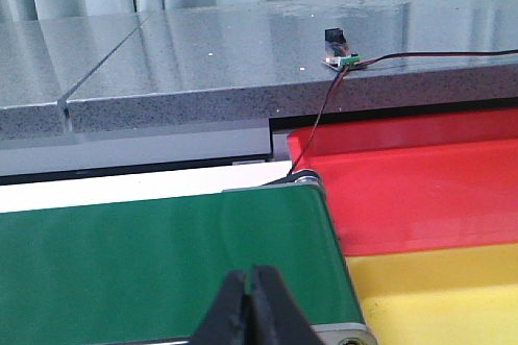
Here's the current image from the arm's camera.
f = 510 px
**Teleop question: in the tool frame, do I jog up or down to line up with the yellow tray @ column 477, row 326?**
down

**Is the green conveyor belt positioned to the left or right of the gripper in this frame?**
left

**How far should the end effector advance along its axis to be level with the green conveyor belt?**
17.8 cm

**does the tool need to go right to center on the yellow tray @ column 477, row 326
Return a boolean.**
true

